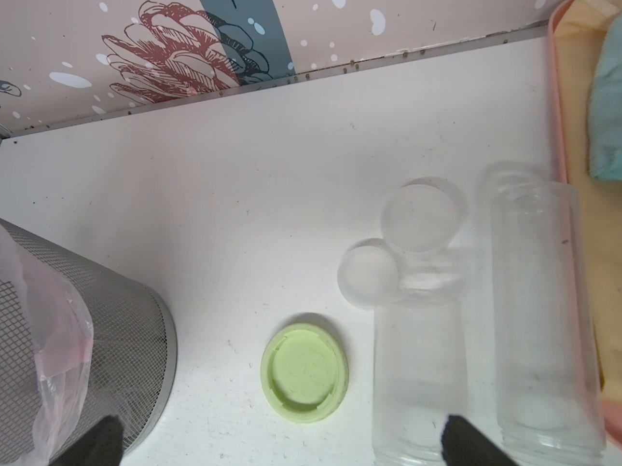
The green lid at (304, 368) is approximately 3.2 inches in width.
